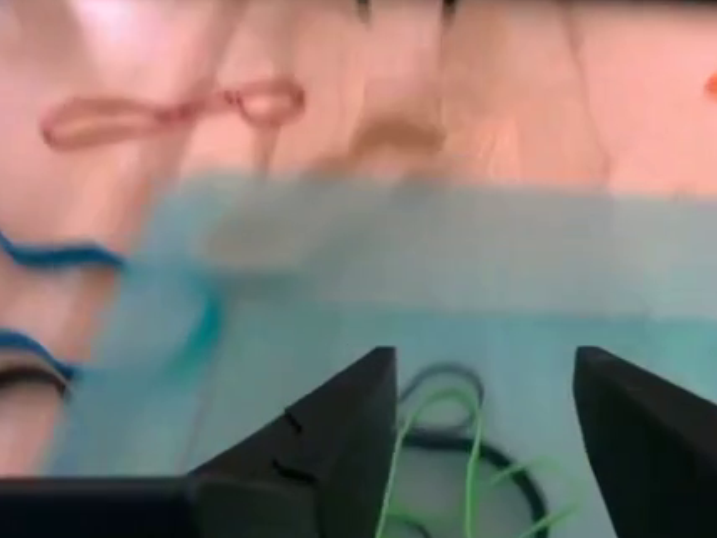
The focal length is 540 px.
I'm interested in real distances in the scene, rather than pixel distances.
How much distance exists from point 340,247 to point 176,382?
9.3 centimetres

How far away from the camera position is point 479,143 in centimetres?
31.0

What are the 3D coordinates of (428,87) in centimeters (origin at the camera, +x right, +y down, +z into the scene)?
(4.5, -11.6, 34.5)

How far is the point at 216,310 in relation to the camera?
243mm

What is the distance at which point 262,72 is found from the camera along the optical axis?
0.359m

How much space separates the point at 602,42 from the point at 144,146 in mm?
313

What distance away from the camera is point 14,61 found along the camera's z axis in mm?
370

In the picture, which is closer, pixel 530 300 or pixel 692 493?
pixel 692 493

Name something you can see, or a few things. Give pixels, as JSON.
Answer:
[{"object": "green band", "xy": [453, 473]}, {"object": "black band", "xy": [446, 387]}]

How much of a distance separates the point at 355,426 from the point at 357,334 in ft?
0.530

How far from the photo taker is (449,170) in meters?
0.297

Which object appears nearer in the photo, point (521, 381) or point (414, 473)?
point (414, 473)

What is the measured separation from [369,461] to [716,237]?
25.9cm

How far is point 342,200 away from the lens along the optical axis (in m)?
0.285

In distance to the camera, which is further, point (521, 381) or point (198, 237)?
point (198, 237)

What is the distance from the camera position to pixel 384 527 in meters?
0.186

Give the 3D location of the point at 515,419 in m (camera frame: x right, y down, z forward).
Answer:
(0.062, 0.059, 0.207)

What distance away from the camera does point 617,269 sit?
0.249m
